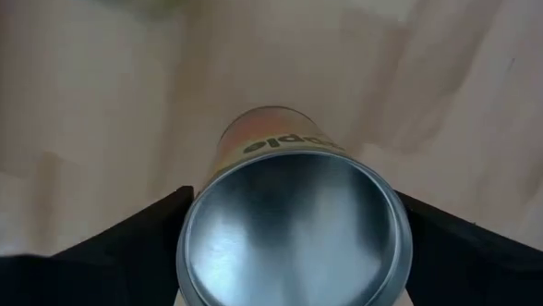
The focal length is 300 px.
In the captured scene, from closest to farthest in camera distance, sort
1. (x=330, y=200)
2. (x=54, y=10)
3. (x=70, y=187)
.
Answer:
(x=330, y=200) < (x=54, y=10) < (x=70, y=187)

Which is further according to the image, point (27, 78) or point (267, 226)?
point (27, 78)

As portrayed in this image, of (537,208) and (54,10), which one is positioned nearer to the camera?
(54,10)

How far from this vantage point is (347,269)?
0.088 meters

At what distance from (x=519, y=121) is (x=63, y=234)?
35.5 centimetres

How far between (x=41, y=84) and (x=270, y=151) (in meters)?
0.205

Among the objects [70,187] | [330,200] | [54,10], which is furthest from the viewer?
[70,187]

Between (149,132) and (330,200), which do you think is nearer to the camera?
(330,200)

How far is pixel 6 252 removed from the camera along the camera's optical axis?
9.32 inches

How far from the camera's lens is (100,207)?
228 mm

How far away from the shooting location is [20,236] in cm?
23.3

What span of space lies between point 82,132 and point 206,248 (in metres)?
0.177

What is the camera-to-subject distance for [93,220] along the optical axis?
0.757ft

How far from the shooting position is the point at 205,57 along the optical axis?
0.199 m

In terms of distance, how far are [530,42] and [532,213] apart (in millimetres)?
132

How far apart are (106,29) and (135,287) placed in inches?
7.33

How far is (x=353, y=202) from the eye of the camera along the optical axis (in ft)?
0.274

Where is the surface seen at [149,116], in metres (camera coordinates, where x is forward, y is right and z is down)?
(0.209, -0.086, -0.026)

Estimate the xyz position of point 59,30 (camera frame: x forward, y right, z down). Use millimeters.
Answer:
(191, -138, -80)

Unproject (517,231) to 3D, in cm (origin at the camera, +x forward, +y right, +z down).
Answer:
(24.2, 19.9, 6.4)

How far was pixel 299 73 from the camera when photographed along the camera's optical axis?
0.667 ft

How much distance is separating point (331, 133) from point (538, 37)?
0.486 feet

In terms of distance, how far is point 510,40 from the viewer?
0.652 feet
